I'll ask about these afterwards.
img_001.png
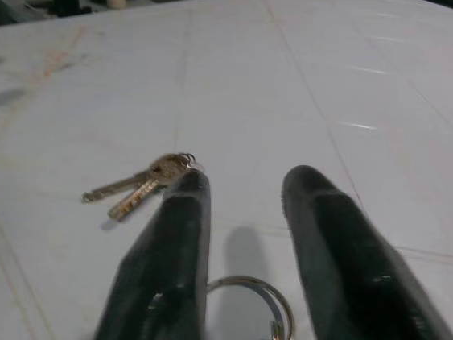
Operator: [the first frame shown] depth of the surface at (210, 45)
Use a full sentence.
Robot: The estimated depth of the surface at (210, 45) from the camera is 32.9 cm.
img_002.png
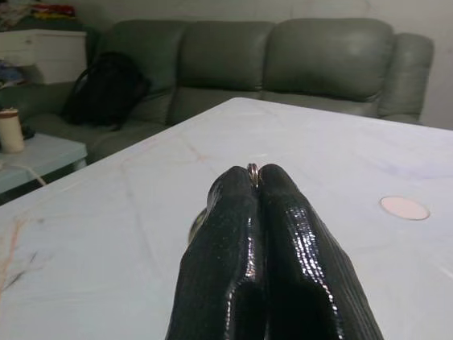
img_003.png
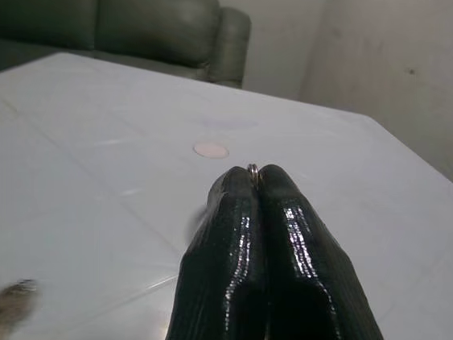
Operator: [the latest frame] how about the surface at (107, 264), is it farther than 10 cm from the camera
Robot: Yes.
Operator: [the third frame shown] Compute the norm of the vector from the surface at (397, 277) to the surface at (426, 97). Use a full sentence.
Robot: Between the surface at (397, 277) and the surface at (426, 97), the distance is 69.6 cm.
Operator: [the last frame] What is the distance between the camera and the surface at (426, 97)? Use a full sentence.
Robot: In camera coordinates, the surface at (426, 97) has a depth of 81.3 cm.
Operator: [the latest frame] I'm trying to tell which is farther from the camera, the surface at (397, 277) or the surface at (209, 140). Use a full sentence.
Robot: Of the surface at (397, 277) and the surface at (209, 140), the one farther from the camera is the surface at (209, 140).
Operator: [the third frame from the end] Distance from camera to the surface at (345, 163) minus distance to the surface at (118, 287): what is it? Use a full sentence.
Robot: The camera's distance to the surface at (345, 163) is greater than its distance to the surface at (118, 287) by 14.5 cm.
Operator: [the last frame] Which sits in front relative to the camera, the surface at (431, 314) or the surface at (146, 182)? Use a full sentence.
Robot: Of the surface at (431, 314) and the surface at (146, 182), nearest the camera position is the surface at (431, 314).
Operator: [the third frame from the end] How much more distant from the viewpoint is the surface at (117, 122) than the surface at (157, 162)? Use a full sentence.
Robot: The difference in camera distance, the surface at (117, 122) minus the surface at (157, 162), is 3.1 cm.
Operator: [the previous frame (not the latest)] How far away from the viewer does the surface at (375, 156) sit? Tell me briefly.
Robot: The scene depth at the surface at (375, 156) is 50.6 cm.
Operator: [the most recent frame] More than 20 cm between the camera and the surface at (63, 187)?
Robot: Yes.
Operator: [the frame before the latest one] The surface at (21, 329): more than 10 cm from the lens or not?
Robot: Yes.
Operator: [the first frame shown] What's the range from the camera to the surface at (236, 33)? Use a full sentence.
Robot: The range from the camera to the surface at (236, 33) is 36.4 cm.
